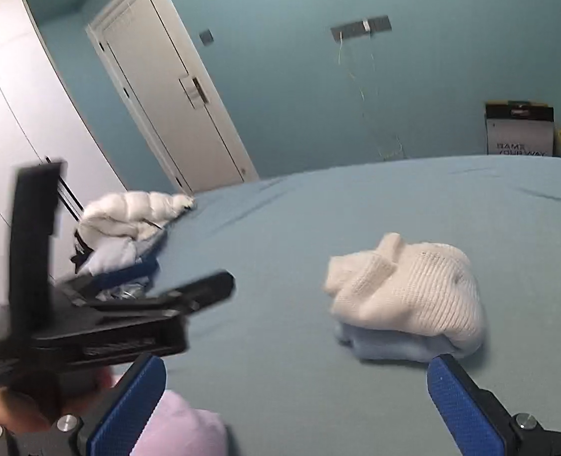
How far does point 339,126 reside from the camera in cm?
191.8

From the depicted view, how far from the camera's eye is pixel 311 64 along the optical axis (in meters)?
1.706

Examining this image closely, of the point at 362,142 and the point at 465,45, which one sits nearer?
the point at 465,45

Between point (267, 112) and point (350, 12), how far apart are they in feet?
2.833

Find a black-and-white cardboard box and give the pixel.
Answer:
[519, 130]

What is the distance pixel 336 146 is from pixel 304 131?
23.5cm

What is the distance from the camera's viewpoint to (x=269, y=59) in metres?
1.742

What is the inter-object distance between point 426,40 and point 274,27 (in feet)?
2.891

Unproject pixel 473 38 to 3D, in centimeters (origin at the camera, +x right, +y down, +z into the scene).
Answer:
(106.1, -114.2, 128.0)

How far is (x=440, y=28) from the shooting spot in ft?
4.334

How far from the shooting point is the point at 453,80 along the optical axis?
4.867ft

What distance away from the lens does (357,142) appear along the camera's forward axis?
195.1 cm

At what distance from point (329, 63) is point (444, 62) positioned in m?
0.683

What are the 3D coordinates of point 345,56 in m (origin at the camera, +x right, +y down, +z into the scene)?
(0.363, -1.034, 1.615)

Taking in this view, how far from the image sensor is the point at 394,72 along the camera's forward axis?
5.208ft

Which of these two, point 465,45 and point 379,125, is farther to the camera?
point 379,125

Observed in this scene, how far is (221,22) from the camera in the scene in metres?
1.624
